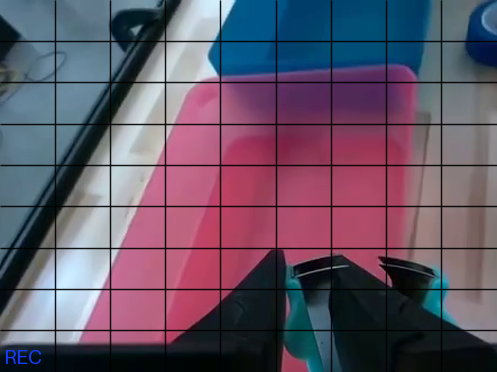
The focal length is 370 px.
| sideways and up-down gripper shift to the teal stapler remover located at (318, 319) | 0.2cm right; 0.7cm down. |
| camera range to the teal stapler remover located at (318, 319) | 9.8cm. |
